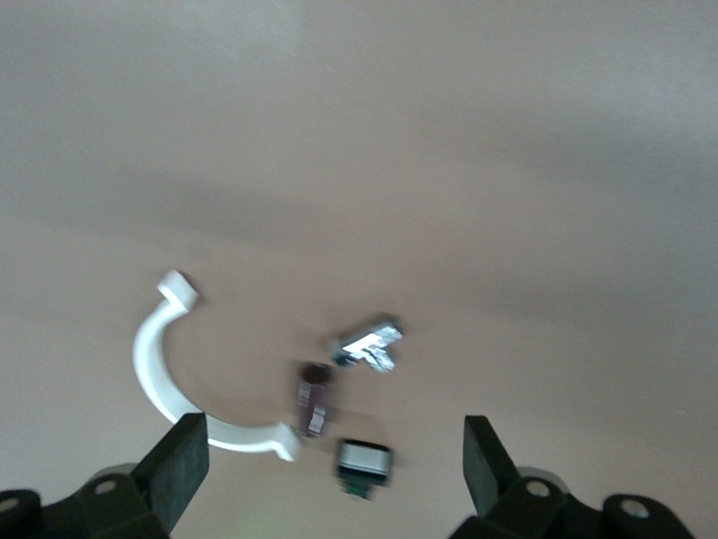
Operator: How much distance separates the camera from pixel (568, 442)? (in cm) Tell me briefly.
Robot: Roughly 38.8 centimetres.
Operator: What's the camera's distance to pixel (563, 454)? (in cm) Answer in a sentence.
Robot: It's about 39.4 centimetres away.
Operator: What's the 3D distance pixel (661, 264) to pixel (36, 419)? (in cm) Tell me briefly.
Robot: Straight line: 60.3 centimetres.
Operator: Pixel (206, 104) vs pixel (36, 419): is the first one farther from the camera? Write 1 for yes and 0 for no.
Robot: 0
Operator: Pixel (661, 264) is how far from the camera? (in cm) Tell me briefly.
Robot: Looks like 31.2 centimetres.
